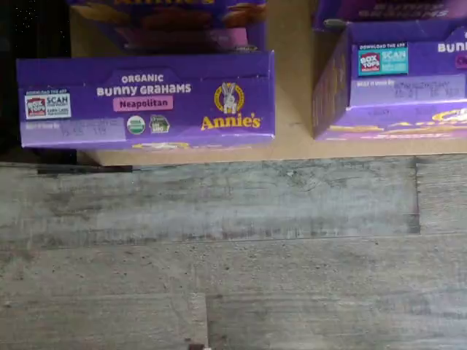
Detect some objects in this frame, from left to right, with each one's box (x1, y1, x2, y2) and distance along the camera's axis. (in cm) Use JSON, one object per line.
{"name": "purple cracker box", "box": [17, 52, 275, 149], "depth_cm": 22.8}
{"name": "purple cracker box", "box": [67, 0, 266, 54], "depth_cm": 33.7}
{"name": "brown cardboard sheet", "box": [71, 0, 467, 166], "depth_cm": 42.3}
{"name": "purple cracker box", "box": [313, 19, 467, 140], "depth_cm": 22.3}

